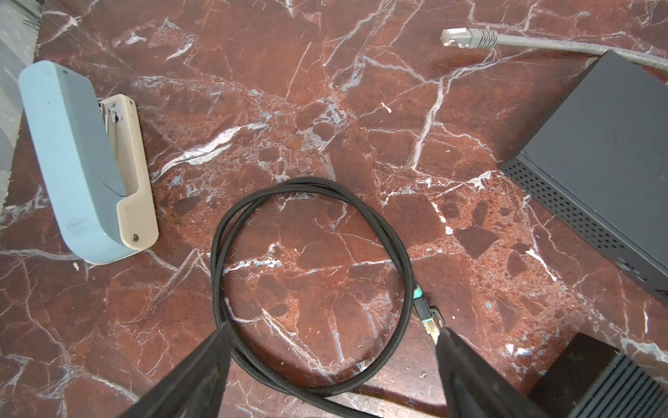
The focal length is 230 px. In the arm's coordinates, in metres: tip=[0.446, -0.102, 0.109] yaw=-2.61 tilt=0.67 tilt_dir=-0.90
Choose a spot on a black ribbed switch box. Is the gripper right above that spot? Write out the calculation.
Black ribbed switch box: at (590, 163)
Where the gripper would land: (343, 300)
Offset right in the picture ≈ 0.172 m
Offset up in the picture ≈ 0.089 m
Picture right, in the arm's axes = (cos(yaw), sin(yaw)) = (cos(-2.61), sin(-2.61)) = (-0.862, -0.507)
Picture up, in the arm's axes = (-sin(yaw), cos(yaw)) = (0.507, -0.862)
Move = offset right · picture right + offset up · picture up = 0.172 · (-0.862, -0.507) + 0.089 · (0.507, -0.862) = (-0.103, -0.164) m
Target = tip + move = (0.446, -0.102) + (-0.103, -0.164) = (0.343, -0.266) m
Length of the move = √((-0.103)² + (-0.164)²) = 0.194 m
Lined up (within 0.02 m)? 0.194 ≥ 0.02, so no
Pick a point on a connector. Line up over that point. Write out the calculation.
Connector: at (469, 38)
Where the gripper would land: (343, 300)
Offset right in the picture ≈ 0.108 m
Offset up in the picture ≈ 0.196 m
Picture right, in the arm's axes = (cos(yaw), sin(yaw)) = (cos(-2.61), sin(-2.61)) = (-0.862, -0.507)
Picture up, in the arm's axes = (-sin(yaw), cos(yaw)) = (0.507, -0.862)
Move = offset right · picture right + offset up · picture up = 0.108 · (-0.862, -0.507) + 0.196 · (0.507, -0.862) = (0.006, -0.224) m
Target = tip + move = (0.446, -0.102) + (0.006, -0.224) = (0.452, -0.326) m
Length of the move = √(0.006² + (-0.224)²) = 0.224 m
Lined up already (within 0.02 m)? 0.224 ≥ 0.02, so no
